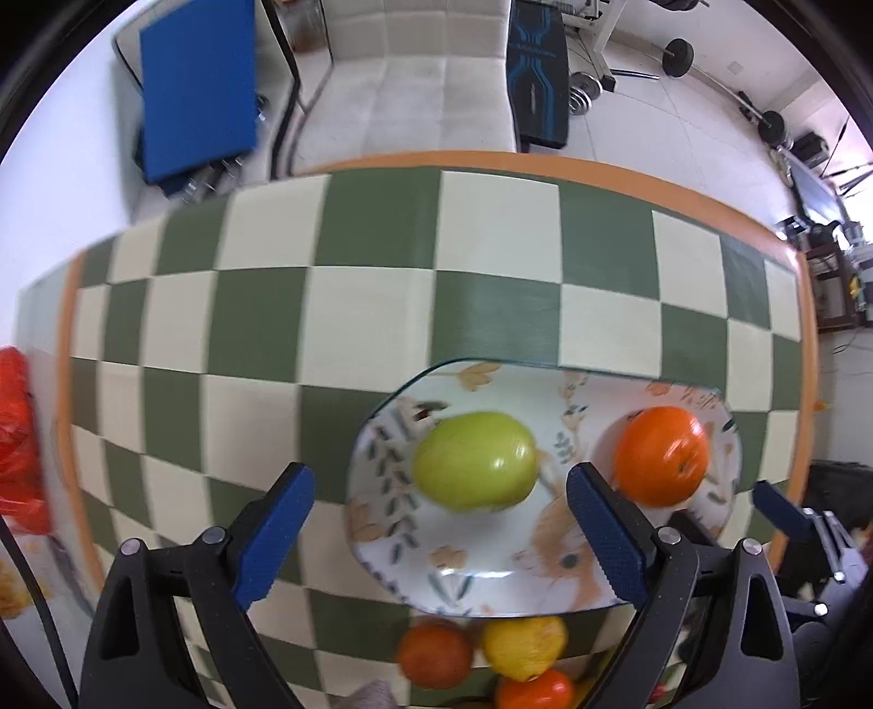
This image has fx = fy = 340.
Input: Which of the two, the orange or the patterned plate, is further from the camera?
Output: the patterned plate
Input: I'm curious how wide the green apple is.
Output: 6.0 cm
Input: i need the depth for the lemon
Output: 14.8 cm
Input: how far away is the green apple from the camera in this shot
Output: 14.0 cm
